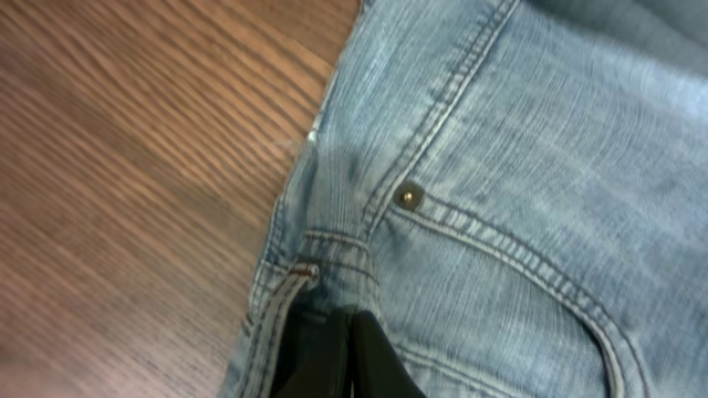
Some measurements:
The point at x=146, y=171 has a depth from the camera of 6 inches.
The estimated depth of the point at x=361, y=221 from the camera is 6 inches.
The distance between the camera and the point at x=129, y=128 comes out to 6 inches.
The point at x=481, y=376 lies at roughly 6 inches from the camera.
